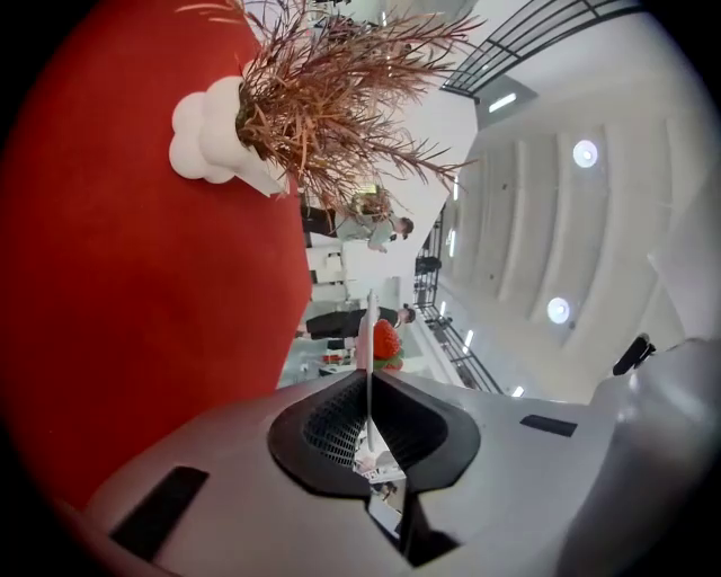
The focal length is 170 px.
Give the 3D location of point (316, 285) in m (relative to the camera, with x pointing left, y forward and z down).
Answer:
(0.964, 3.374, -0.037)

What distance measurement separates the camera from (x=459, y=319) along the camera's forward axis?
7098mm

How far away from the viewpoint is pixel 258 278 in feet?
0.906

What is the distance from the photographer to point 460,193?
6.358 m

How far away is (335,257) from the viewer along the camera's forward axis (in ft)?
8.798

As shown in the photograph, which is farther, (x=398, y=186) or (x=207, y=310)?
(x=398, y=186)

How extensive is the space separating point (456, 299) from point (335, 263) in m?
6.687

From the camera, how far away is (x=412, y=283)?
220.08 inches

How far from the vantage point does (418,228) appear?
331.3 cm

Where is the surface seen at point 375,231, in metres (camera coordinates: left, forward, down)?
(-0.138, 1.894, -0.643)

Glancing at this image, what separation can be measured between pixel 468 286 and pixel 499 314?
193.0 centimetres

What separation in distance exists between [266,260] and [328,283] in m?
3.165

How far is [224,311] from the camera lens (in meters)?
0.183

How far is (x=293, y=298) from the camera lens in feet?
1.452

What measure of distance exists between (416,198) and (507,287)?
15.375 ft

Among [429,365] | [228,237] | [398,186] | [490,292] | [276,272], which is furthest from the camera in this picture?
[490,292]

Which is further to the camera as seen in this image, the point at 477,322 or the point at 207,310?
the point at 477,322
